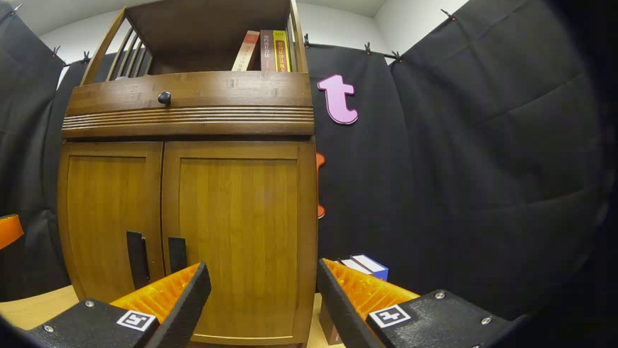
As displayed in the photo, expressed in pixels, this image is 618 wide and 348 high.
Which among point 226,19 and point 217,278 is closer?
point 217,278

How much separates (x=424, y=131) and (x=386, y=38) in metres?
1.34

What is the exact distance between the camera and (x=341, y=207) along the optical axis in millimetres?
971

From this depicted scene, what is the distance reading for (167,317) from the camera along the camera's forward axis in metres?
0.07

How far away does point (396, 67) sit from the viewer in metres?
1.18

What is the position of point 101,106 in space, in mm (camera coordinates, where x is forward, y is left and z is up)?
(315, 434, 160)

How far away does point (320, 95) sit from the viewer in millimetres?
1027

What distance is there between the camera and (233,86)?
406 millimetres

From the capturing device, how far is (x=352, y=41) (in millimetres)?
1658

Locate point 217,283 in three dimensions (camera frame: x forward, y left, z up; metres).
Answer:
(0.359, 0.158, -0.240)

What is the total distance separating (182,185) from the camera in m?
0.36

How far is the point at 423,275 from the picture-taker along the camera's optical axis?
95.0cm

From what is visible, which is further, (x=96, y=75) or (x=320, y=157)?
(x=320, y=157)

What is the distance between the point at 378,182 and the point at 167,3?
1177 mm

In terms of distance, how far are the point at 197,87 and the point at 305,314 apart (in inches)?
22.62

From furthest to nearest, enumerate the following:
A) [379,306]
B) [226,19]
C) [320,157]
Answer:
[320,157]
[226,19]
[379,306]

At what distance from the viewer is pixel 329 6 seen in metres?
1.71

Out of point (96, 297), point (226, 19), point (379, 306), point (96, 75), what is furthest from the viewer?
point (226, 19)

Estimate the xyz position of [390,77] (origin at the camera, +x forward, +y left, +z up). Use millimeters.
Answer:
(1147, -498, 598)

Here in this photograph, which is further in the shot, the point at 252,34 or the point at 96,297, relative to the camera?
the point at 252,34

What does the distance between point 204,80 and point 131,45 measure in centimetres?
53.5

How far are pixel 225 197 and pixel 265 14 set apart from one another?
2.301 ft

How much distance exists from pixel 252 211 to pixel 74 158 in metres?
0.42
